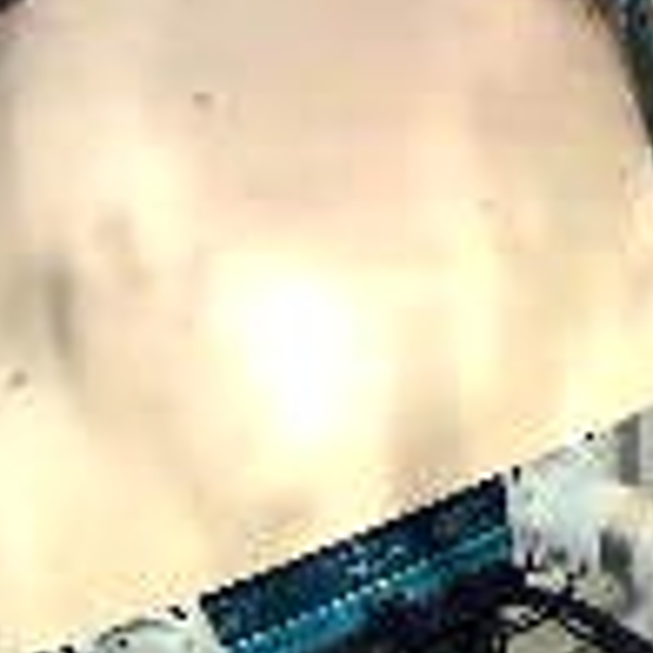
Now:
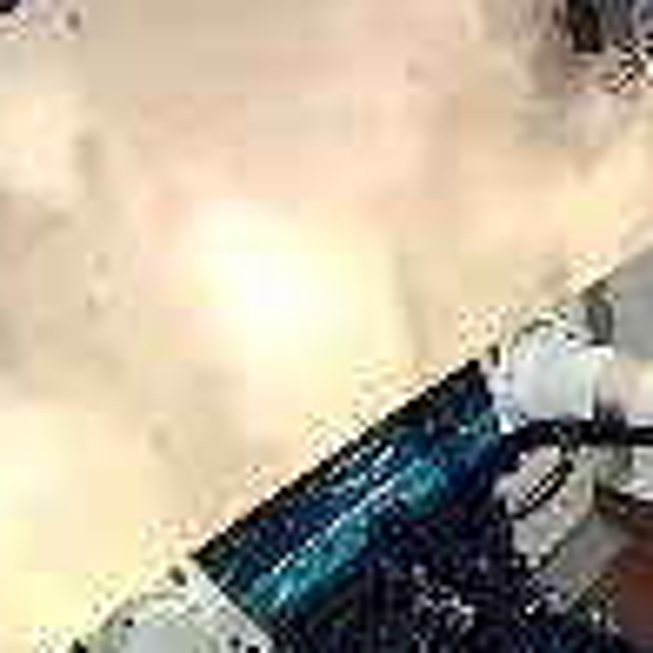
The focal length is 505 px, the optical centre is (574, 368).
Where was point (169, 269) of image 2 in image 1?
[240, 341]
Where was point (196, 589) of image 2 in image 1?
[192, 628]
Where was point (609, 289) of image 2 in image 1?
[640, 424]
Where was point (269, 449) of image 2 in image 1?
[291, 520]
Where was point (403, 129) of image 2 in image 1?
[469, 258]
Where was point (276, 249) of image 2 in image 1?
[338, 344]
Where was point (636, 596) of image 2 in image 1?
out of view
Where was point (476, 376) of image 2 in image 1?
[496, 491]
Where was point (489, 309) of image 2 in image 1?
[519, 431]
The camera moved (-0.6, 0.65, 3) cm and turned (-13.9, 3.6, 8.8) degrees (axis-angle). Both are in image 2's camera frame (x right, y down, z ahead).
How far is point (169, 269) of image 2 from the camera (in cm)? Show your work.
Match in image 1: (240, 341)
Lens distortion: too large to triangulate
Depth by eye ≈ 25.3 cm
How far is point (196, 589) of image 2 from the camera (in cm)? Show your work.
Match in image 1: (192, 628)
Lens distortion: too large to triangulate
Depth by eye ≈ 31.8 cm
